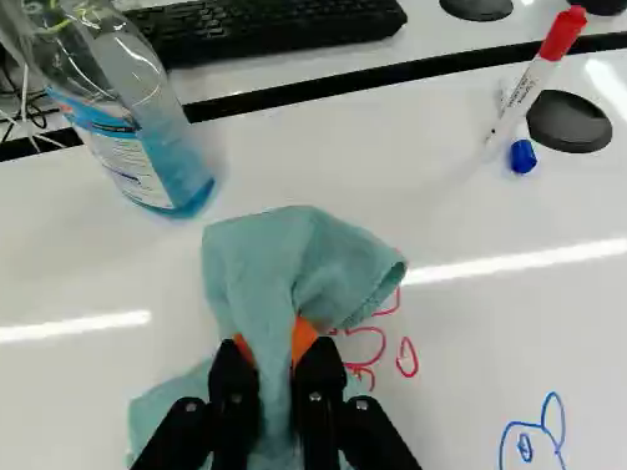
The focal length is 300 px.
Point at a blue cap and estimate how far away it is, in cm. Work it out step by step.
Pixel: (521, 158)
Opposite edges: (522, 139), (522, 175)
Size in pixels = 175 − 139 = 36 px
True size ≈ 3.3 cm
Depth = focal length × true size / size in pixels = 300 × 3.3 / 36 = 27.5 cm
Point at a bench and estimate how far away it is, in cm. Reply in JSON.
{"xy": [13, 429], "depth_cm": 22.0}
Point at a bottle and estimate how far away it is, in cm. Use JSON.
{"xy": [117, 125], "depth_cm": 19.2}
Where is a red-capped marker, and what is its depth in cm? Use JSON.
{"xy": [536, 80], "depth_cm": 20.9}
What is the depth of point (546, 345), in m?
0.207
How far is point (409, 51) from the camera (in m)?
0.348
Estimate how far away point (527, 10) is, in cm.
36.1
